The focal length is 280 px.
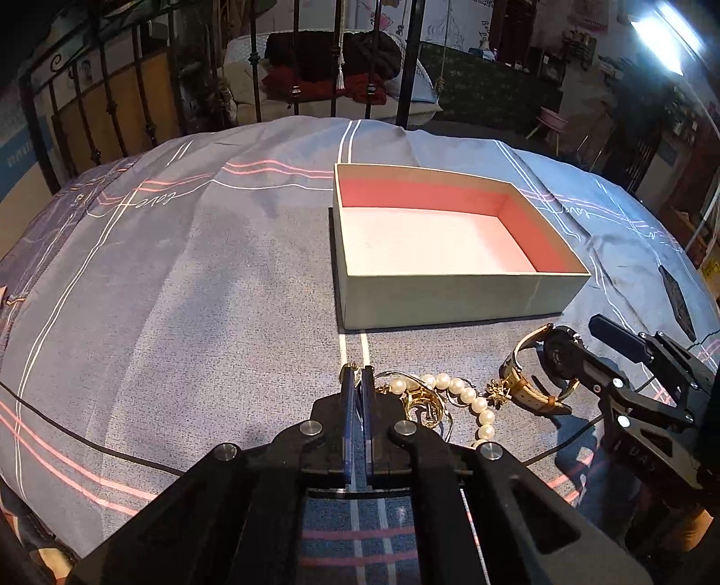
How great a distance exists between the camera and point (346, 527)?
0.10 m

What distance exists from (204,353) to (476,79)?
2782 mm

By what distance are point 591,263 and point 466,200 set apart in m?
0.18

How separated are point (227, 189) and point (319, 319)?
7.93 inches

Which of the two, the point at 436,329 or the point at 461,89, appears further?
the point at 461,89

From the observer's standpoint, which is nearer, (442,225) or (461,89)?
(442,225)

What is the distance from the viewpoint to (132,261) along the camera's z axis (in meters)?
0.20

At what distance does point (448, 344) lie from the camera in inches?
6.87

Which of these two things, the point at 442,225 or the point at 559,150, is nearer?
the point at 442,225

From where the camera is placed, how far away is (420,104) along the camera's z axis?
44.43 inches

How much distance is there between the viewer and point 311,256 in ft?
0.71

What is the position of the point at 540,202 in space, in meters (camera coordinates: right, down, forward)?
(0.274, -0.153, 0.334)

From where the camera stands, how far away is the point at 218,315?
17.5 centimetres

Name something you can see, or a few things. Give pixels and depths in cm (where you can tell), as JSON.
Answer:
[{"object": "dark phone", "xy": [675, 297]}, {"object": "grey bedspread", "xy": [180, 293], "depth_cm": 18.4}, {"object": "tan strap", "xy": [534, 398], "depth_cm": 14.0}, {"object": "pearl bracelet", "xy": [468, 396]}]

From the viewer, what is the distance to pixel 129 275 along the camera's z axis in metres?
0.19

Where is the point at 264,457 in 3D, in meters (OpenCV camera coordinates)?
(-0.025, 0.041, 0.063)

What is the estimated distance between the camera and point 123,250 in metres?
0.21

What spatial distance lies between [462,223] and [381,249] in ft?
0.35
